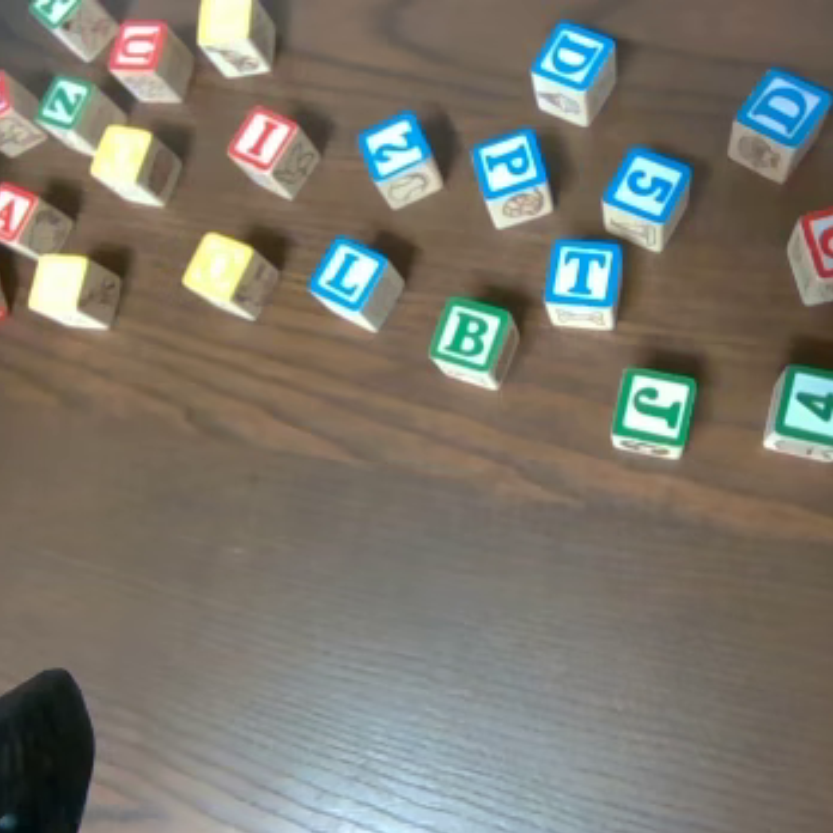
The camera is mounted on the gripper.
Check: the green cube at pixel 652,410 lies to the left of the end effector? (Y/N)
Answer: N.
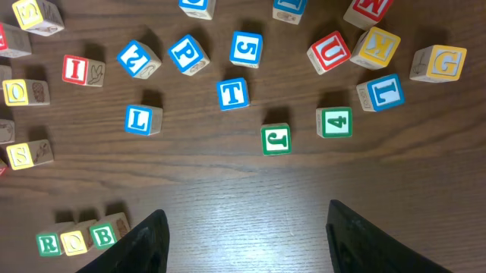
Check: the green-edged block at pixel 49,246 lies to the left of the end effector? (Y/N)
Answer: Y.
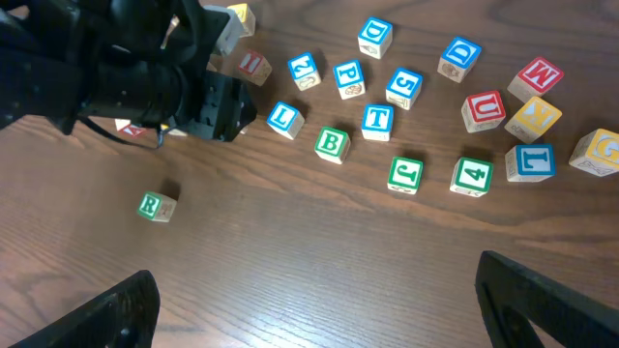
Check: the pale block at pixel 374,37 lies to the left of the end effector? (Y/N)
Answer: N.
